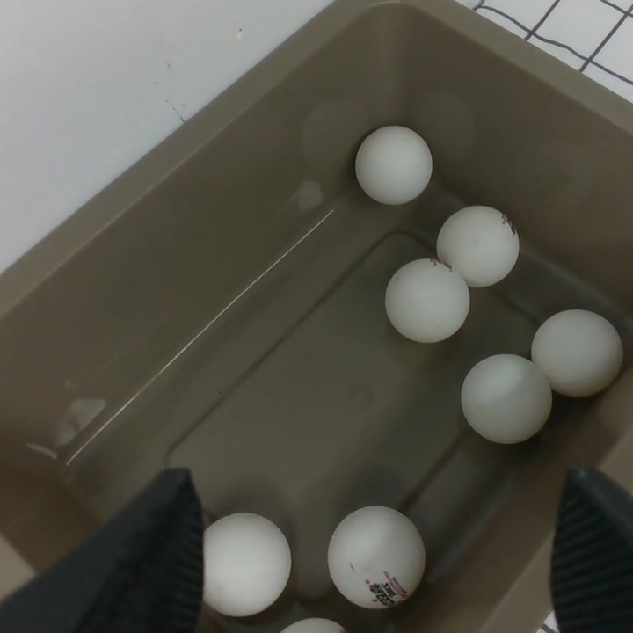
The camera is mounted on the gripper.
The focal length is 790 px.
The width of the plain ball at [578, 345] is 39 millimetres.
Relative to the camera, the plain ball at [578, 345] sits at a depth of 368 millimetres.
